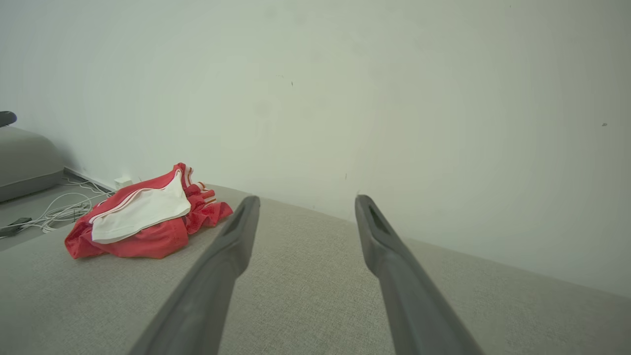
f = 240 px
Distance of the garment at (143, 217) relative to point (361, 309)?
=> 0.349 m
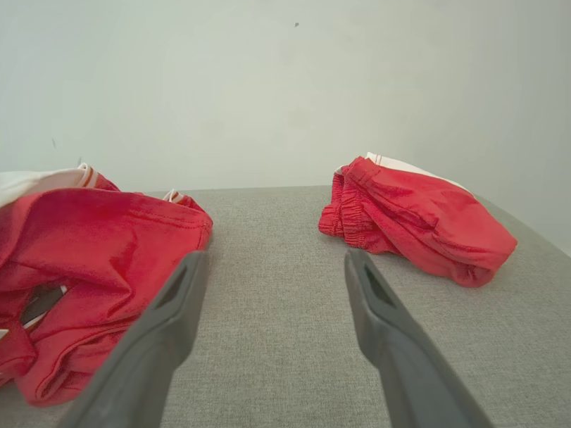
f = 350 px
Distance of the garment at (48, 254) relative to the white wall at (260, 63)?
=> 0.459 m
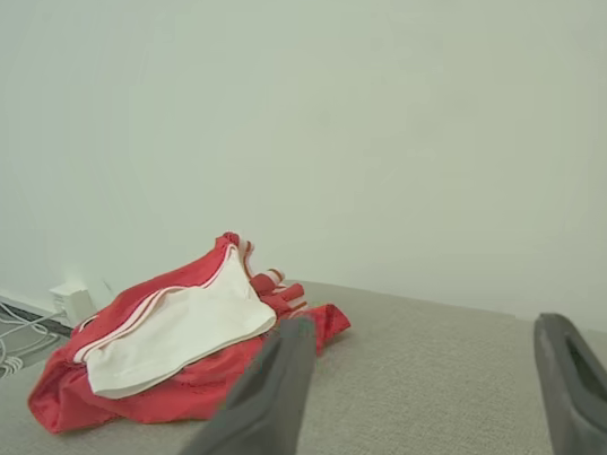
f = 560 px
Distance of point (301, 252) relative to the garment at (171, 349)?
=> 0.427 m
